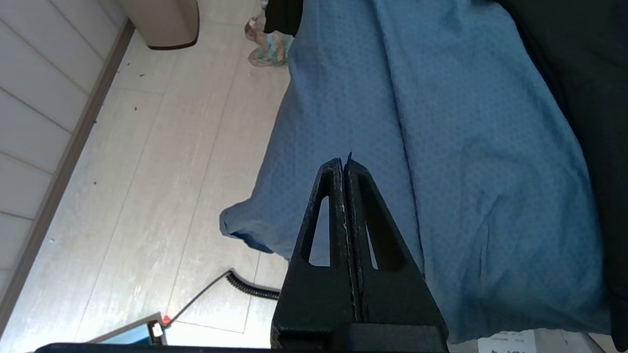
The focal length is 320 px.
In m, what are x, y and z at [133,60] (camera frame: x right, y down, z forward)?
(-0.643, -0.423, 1.110)

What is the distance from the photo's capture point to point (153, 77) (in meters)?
1.09

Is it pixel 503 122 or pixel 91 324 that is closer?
pixel 503 122

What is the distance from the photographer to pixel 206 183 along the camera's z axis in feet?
3.15

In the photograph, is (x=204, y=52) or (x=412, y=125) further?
(x=204, y=52)

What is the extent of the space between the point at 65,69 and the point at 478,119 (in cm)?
109.6

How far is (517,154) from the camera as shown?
0.31 m

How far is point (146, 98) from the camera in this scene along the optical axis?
3.480ft

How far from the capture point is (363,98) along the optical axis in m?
0.34

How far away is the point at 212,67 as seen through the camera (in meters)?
1.09

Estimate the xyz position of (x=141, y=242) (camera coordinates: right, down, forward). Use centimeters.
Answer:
(-50.7, 18.1, 91.7)

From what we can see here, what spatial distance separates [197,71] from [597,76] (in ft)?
3.49

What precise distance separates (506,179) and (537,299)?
0.15 metres

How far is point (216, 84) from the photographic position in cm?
106.5

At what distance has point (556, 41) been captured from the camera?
33.4 cm

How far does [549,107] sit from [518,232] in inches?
5.12

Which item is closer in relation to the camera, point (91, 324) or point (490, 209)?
point (490, 209)

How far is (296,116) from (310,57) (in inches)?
3.43

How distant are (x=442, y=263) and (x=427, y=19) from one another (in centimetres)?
26.4

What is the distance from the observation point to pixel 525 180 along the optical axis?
31.1cm

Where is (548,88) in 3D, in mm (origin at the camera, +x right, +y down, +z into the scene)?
(239, -95, 327)
